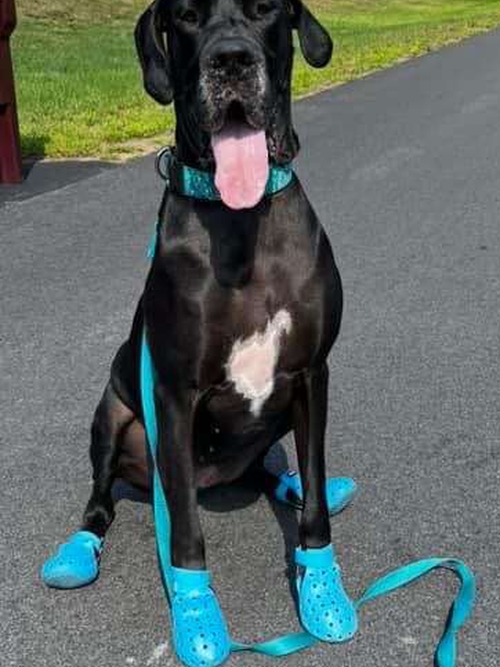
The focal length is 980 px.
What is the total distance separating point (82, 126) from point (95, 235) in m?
3.73

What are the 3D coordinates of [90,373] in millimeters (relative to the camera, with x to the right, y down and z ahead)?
(-701, 180, 4317)

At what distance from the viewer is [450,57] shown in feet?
52.0

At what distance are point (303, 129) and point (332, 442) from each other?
6757 mm

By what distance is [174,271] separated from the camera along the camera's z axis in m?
2.50

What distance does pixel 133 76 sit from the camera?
12809 mm

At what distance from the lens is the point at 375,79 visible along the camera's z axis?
43.8 feet

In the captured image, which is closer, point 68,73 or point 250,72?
point 250,72

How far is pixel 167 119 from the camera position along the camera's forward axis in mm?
10186

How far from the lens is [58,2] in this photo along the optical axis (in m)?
19.4

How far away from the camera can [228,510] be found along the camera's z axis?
322 centimetres

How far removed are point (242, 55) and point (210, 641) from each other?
143cm

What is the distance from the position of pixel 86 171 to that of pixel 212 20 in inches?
229

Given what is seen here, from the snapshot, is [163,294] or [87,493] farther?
[87,493]

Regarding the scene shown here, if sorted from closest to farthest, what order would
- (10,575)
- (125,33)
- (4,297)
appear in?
(10,575)
(4,297)
(125,33)

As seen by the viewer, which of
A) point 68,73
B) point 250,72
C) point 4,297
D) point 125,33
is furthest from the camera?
point 125,33

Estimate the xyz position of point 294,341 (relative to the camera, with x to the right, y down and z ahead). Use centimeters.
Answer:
(12, 2, 253)

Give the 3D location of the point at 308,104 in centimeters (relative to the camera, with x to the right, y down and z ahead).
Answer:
(67, -260, 1136)

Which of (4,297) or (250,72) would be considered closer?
(250,72)

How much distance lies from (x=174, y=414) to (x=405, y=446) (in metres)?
1.34

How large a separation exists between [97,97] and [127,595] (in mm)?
9356

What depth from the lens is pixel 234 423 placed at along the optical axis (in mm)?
2682

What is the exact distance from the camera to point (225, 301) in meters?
2.46
